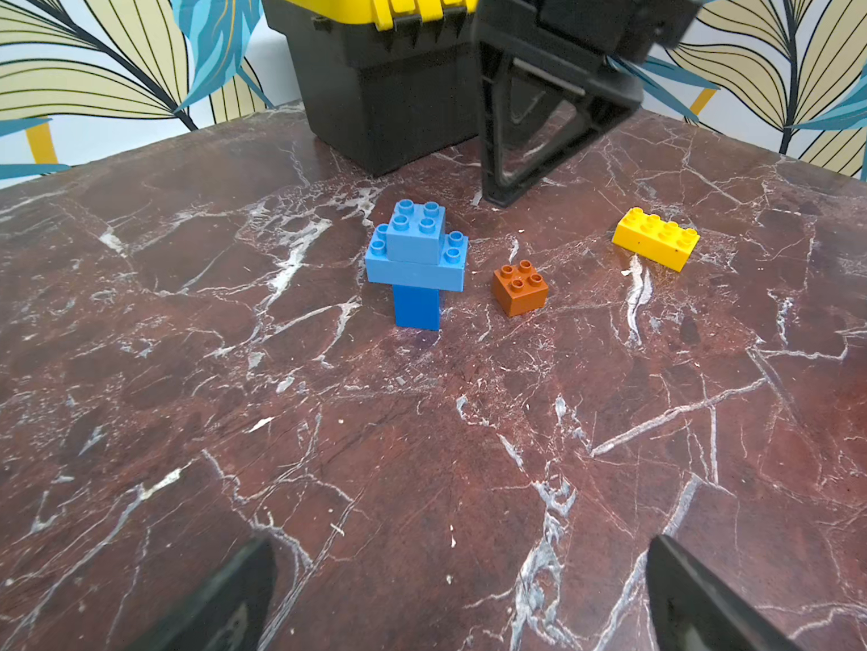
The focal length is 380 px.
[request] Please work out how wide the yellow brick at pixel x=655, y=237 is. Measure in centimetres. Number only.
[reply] 3.7
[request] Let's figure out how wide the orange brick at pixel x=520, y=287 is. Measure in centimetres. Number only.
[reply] 3.8
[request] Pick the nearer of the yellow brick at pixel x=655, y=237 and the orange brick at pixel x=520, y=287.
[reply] orange brick
